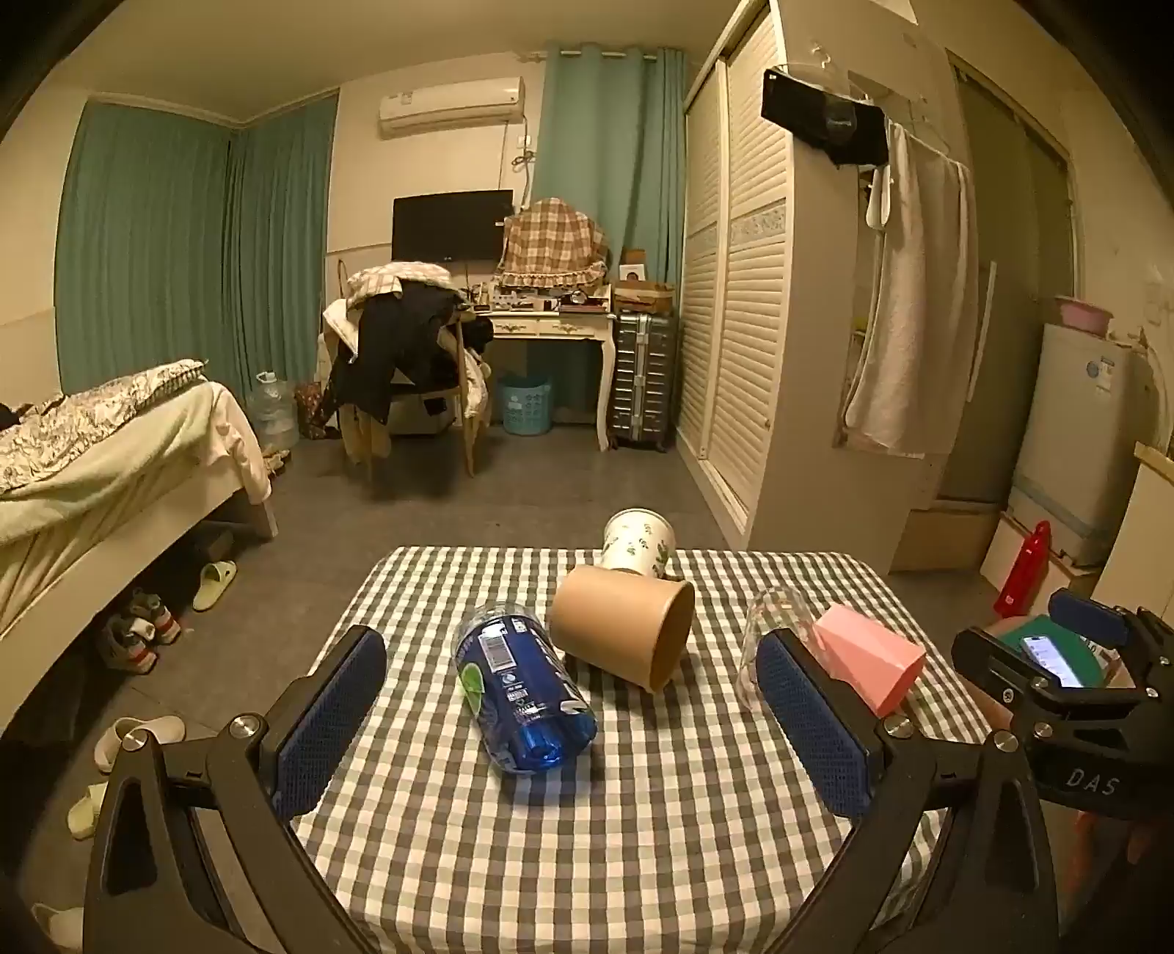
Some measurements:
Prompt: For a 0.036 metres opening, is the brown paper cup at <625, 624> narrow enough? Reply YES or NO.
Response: NO

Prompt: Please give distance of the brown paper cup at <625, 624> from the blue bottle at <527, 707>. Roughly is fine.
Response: Roughly 0.09 metres

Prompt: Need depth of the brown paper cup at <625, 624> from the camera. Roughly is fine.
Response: Roughly 0.30 metres

